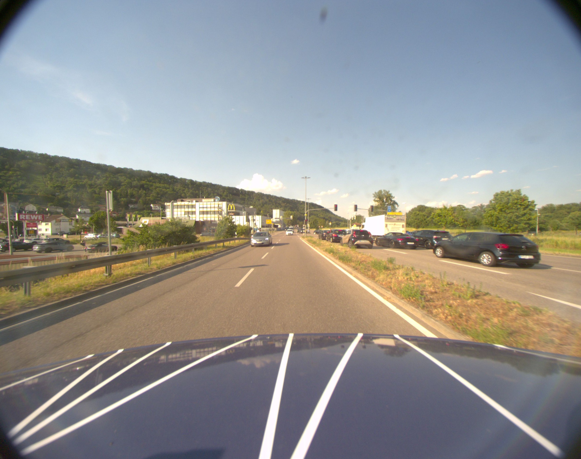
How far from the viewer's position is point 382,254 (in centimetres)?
1307

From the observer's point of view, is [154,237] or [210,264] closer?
[210,264]

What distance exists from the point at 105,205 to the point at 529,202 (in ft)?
163

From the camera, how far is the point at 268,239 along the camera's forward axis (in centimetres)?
1943

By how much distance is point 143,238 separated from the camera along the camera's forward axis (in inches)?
548

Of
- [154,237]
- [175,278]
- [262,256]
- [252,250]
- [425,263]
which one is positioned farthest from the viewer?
[252,250]

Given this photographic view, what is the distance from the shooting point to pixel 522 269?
8339 millimetres

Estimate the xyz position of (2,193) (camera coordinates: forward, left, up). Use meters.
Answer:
(11.72, 16.64, 2.20)

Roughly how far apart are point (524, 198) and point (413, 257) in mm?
35545

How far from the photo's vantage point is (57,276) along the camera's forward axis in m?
4.94

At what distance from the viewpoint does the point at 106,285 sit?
6050mm

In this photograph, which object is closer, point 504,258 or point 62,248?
point 504,258

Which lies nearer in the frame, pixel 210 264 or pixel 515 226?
pixel 210 264

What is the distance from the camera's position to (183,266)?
9631mm

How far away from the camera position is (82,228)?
169 feet

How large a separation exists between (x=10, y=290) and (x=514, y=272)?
14.7 m

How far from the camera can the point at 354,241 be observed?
48.7 ft

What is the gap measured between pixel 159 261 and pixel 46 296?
6.28 m

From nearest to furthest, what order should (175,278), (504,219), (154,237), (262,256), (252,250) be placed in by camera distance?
1. (175,278)
2. (262,256)
3. (154,237)
4. (252,250)
5. (504,219)

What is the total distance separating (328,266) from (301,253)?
16.4ft

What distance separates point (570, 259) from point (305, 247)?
53.7 ft

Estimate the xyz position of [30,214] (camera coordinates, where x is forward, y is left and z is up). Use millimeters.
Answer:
(47068, 60348, 3900)

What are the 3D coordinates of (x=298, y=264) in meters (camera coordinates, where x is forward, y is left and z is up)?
(9.58, -0.31, -1.53)
